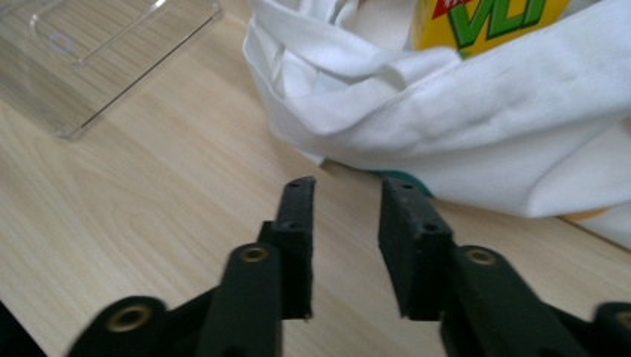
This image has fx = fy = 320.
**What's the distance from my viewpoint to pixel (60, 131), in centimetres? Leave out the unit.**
21.2

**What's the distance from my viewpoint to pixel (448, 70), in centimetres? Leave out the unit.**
12.6

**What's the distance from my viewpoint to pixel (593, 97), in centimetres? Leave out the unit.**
11.6

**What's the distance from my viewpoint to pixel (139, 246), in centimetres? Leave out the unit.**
17.7

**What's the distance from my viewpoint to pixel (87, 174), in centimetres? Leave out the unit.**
19.8

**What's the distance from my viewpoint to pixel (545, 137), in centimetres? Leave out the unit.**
13.0

